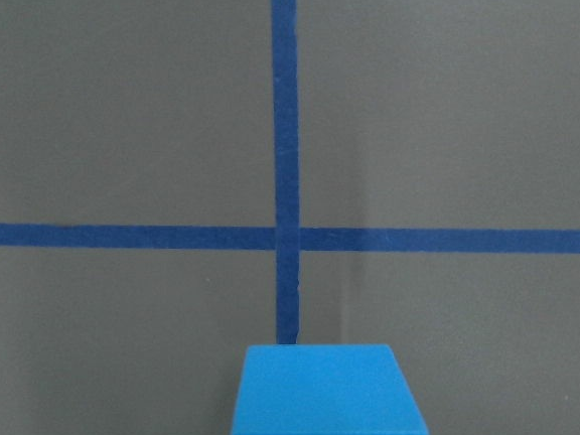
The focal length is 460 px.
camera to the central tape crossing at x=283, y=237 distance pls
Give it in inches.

About 7.7 in

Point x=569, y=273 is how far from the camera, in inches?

About 7.7 in

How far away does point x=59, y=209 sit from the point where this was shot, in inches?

About 7.7 in

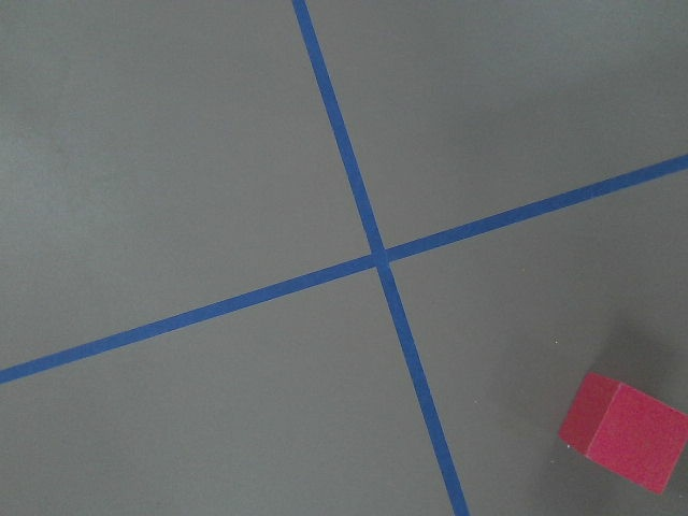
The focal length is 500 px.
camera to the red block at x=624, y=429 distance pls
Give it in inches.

About 11.9 in

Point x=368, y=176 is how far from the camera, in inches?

About 14.8 in

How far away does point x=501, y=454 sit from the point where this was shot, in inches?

About 13.9 in

